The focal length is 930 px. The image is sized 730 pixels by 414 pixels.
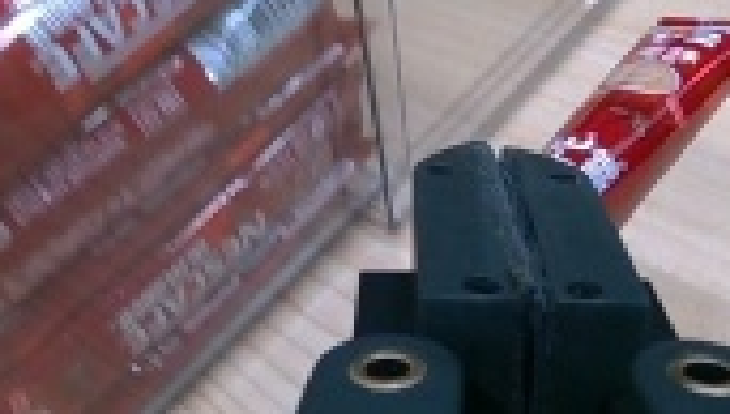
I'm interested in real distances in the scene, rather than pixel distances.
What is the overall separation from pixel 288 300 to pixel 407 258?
3.0 cm

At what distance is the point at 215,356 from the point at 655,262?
0.103 metres

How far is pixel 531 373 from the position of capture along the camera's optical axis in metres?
0.083

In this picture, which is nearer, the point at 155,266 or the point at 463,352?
the point at 463,352

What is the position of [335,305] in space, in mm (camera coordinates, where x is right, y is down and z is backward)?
(-7, 23, -215)

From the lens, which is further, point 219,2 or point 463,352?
point 219,2

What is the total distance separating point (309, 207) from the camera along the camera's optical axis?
0.209 meters

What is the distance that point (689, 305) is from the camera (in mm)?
203

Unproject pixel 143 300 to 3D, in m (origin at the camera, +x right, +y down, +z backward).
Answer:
(-0.042, 0.018, -0.177)

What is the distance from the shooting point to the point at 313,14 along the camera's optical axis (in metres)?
0.184

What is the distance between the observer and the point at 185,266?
18.2 centimetres

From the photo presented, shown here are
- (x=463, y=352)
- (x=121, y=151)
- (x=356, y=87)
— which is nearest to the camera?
(x=463, y=352)

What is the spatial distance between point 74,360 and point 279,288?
5.6cm

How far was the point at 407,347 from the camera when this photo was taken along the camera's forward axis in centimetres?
7.7

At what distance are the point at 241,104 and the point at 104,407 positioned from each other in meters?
0.064

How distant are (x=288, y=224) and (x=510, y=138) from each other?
7.3 centimetres

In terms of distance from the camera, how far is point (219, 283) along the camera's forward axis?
19.5 centimetres

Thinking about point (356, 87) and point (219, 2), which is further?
point (356, 87)

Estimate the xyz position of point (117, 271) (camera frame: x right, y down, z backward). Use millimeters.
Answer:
(-44, 11, -169)

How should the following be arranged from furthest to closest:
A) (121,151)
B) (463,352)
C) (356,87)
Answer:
(356,87)
(121,151)
(463,352)

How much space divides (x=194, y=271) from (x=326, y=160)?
4.1 cm

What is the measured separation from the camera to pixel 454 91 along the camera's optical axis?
224 millimetres

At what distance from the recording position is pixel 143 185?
16.5cm
